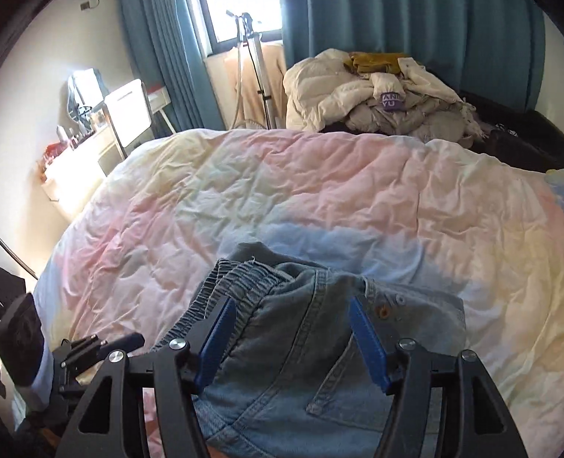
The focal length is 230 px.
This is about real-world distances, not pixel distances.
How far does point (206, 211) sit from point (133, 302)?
0.22 metres

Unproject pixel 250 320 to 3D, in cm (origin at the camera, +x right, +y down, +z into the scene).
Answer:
(-2.9, 8.2, 18.9)

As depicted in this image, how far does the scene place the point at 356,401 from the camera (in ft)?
0.46

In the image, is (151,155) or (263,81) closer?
(151,155)

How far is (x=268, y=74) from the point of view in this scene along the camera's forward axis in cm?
116.0

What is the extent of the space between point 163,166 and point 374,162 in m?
0.50

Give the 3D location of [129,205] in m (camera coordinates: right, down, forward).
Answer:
(-0.377, -0.063, 0.466)

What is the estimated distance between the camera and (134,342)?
0.18m

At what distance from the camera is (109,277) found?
0.34 meters

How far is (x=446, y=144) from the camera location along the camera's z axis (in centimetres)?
41.0

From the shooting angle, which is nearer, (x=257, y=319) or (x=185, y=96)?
(x=257, y=319)

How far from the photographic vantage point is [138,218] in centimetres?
42.5

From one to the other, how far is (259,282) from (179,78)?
72.40 inches

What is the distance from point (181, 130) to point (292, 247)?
1867 mm

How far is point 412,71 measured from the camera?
69.8 centimetres

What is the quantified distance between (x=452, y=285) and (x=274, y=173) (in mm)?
383

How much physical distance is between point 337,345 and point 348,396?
4.9 cm

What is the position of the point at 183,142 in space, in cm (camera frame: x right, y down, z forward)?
(-27.8, -24.4, 55.9)

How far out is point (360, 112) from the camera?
0.81 m

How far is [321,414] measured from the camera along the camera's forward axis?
0.454 ft

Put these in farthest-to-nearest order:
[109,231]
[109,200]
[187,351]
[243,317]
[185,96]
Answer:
[185,96], [109,200], [109,231], [243,317], [187,351]

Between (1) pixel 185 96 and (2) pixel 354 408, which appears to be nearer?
(2) pixel 354 408

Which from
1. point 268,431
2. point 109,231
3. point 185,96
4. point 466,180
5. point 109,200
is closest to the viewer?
point 268,431
